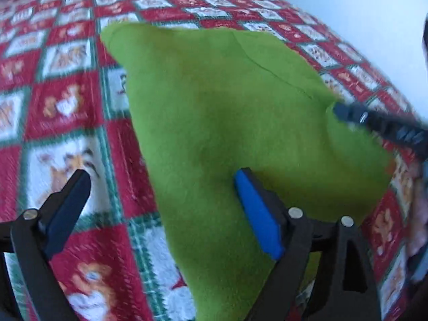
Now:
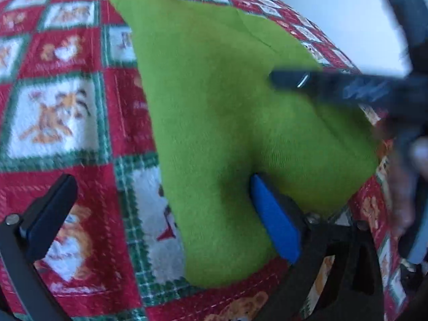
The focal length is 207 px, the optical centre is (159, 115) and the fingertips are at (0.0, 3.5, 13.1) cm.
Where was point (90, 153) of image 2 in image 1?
[103, 215]
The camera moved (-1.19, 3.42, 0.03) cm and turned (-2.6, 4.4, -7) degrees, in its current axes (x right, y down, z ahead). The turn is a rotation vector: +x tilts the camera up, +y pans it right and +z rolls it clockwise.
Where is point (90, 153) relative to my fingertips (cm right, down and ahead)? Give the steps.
Same point in image 1: (103, 215)
Lens distortion: too large to triangulate
Depth ≈ 12.8 cm
Right of the camera ≈ -4.5 cm
Down from the camera ≈ 2.4 cm
From the fingertips = (right, down, depth) − fingertips = (-4.5, 2.4, 12.8) − (0.0, 3.5, 13.1) = (-4.5, -1.1, -0.3) cm
Would the fingertips close on that exact spot? maybe
